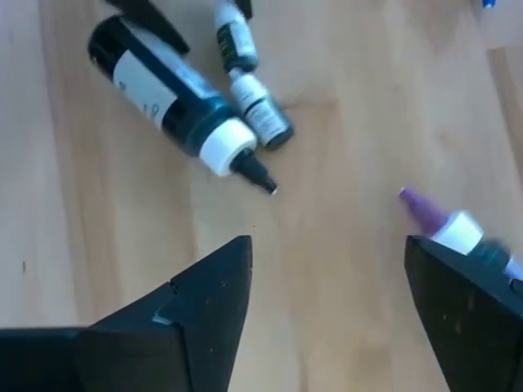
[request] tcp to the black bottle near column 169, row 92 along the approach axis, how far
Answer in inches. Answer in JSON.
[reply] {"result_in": 3.2}
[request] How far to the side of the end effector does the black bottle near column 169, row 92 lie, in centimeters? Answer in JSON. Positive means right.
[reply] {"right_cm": -7.6}
